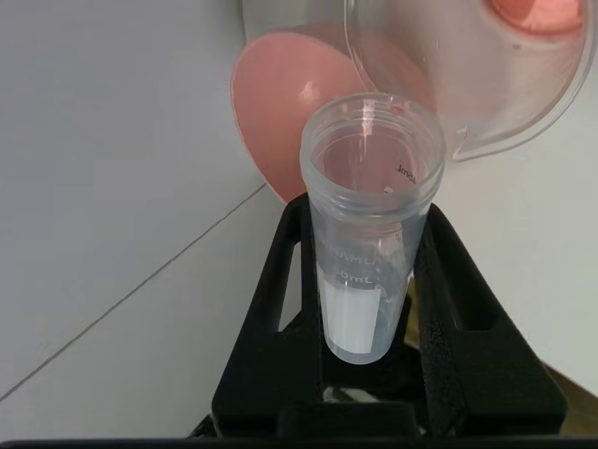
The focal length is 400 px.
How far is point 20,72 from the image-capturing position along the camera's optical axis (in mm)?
234

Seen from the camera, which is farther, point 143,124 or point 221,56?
point 221,56

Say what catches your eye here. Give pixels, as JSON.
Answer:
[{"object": "beaker", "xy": [494, 93]}, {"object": "tube", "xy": [371, 162]}]

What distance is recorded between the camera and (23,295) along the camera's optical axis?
0.314 meters

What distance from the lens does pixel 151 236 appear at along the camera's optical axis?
38.4 centimetres

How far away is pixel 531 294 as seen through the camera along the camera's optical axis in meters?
0.307

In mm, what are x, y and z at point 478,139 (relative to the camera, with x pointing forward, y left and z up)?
(255, -118, 56)

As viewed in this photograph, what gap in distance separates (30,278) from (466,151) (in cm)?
32.8

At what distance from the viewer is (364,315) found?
0.129 meters

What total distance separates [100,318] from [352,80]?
311 millimetres

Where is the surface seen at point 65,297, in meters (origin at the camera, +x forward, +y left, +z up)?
(0.344, 0.191, -0.060)

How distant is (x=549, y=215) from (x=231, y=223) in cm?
33.1

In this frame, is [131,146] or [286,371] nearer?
[286,371]

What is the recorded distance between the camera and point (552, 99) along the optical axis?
8.16 inches

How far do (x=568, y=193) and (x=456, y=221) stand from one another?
89mm

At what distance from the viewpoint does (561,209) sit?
0.799 ft

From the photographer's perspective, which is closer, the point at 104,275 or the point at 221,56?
the point at 221,56

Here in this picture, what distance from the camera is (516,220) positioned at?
0.897ft
